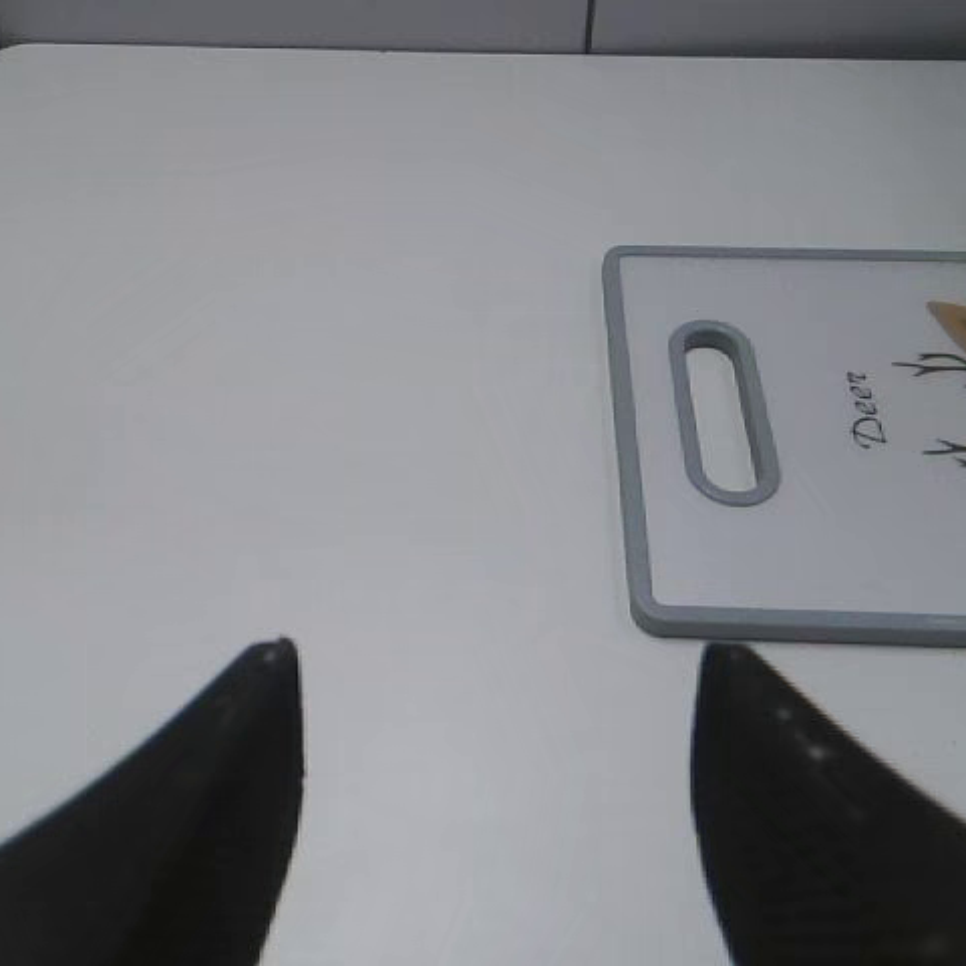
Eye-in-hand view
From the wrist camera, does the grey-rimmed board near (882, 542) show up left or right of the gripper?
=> right
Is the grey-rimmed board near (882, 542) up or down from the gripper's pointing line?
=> down
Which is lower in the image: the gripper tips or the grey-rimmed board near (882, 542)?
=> the gripper tips
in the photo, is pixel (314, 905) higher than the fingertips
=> no
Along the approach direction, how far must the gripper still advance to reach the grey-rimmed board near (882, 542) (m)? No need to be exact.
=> 0.26
